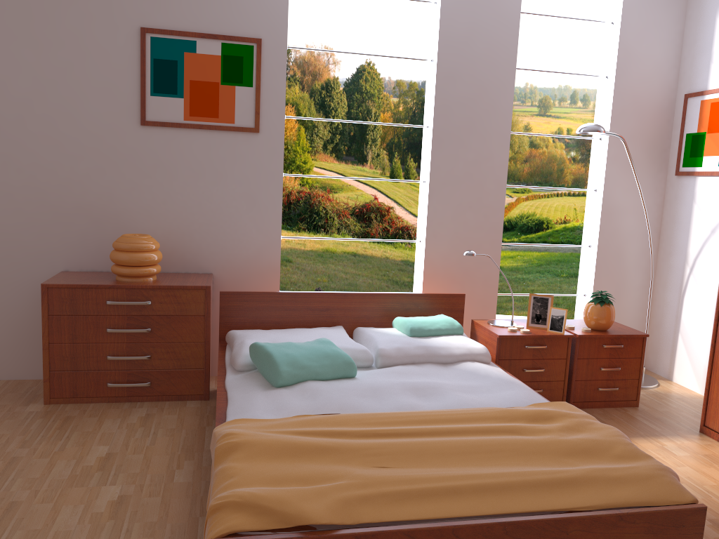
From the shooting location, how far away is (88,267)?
348 cm

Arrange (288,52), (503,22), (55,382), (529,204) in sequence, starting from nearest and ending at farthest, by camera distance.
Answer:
1. (55,382)
2. (503,22)
3. (288,52)
4. (529,204)

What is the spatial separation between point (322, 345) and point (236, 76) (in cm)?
163

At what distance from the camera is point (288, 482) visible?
181 centimetres

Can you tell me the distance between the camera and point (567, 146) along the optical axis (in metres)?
5.81

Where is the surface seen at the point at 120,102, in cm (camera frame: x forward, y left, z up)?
(339, 130, 91)

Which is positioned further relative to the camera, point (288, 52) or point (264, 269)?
point (288, 52)

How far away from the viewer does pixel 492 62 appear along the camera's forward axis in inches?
149

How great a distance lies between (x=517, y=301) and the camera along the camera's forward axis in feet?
19.9

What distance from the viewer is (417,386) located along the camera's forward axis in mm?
2720

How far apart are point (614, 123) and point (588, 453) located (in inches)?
104

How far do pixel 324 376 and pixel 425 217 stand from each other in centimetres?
150

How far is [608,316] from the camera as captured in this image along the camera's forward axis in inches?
136

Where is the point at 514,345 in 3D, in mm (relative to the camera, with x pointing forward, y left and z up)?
(3328, -827, -407)

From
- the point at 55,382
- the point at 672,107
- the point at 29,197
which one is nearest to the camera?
the point at 55,382

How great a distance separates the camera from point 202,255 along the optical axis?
142 inches

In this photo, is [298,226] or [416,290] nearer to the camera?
[416,290]

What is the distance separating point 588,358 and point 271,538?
2.40m

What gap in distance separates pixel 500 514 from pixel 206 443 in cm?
150

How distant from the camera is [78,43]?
330cm

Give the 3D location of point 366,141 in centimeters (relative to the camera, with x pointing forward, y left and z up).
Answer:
(580, -7, 119)

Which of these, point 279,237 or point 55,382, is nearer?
point 55,382

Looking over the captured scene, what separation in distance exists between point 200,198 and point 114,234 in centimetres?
51
